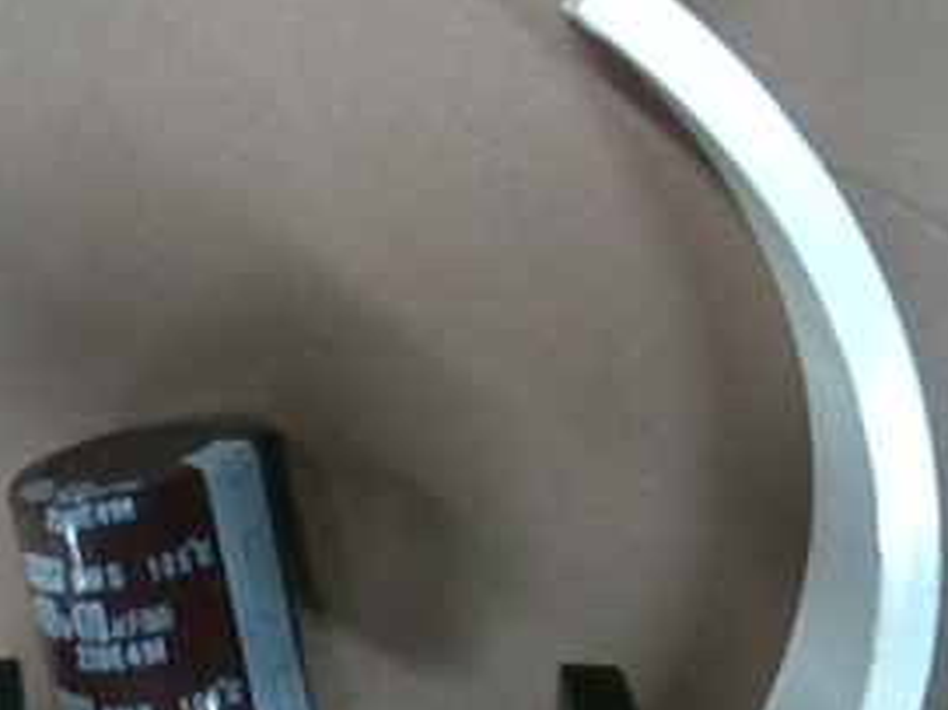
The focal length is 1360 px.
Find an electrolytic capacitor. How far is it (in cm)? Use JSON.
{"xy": [169, 648], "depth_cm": 14.9}
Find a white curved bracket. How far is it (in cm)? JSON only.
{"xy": [841, 452], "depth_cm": 15.9}
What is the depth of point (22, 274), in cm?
16.9
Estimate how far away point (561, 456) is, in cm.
17.2
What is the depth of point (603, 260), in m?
0.168
